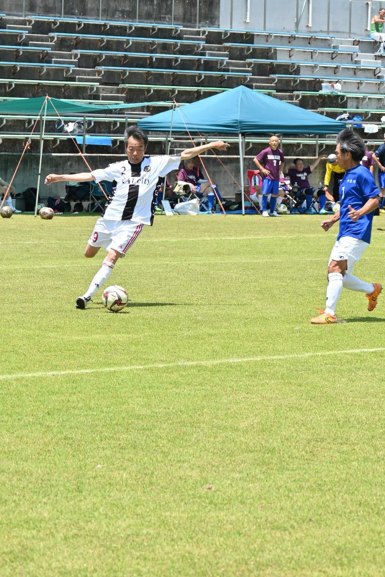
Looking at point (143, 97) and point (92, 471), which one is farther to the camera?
point (143, 97)

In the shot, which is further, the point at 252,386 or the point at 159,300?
the point at 159,300

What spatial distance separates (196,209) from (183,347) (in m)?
19.7

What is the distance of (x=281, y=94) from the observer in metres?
37.0

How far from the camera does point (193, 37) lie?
132ft

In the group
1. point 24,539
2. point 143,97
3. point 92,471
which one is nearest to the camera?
point 24,539

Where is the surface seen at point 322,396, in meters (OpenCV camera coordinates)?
(0.94, 0.78, 8.17)

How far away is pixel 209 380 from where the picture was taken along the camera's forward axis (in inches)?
340

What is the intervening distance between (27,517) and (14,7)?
117ft

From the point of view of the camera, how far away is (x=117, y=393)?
8084 millimetres

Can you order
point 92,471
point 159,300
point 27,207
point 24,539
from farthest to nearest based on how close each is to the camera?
point 27,207 > point 159,300 > point 92,471 > point 24,539

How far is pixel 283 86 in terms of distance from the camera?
38.3m

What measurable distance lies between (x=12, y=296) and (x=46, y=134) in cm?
1750

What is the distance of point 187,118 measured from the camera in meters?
29.1

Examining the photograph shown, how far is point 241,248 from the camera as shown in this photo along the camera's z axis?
20232mm

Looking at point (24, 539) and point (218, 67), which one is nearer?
point (24, 539)

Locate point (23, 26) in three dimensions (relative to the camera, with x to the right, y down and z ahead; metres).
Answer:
(-5.62, -8.70, 36.81)

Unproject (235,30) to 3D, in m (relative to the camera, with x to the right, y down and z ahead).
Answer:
(1.65, -9.82, 42.30)

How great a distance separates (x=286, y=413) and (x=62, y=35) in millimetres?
30779

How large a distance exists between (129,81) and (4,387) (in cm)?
2803

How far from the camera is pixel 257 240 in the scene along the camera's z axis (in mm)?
21988

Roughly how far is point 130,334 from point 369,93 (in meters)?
31.0

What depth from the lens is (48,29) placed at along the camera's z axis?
37.5 metres
